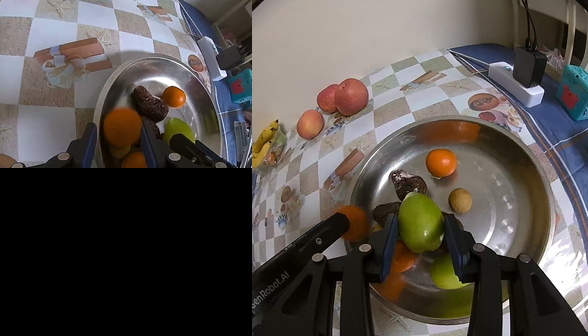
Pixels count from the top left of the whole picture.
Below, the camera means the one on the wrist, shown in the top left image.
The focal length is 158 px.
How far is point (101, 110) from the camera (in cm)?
15.5
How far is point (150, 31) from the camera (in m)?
0.273
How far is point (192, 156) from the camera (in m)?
0.115
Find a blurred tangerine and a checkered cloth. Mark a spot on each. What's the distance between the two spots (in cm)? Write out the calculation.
Blurred tangerine: pixel (122, 126), depth ≈ 14.5 cm
Checkered cloth: pixel (12, 48), depth ≈ 16.4 cm
Offset in the image plane ≈ 16.2 cm
Depth offset = 16.4 − 14.5 = 1.9 cm
Distance = √(offset in the image plane² + depth offset²) = √(16.2² + 1.9²) = 16.3 cm
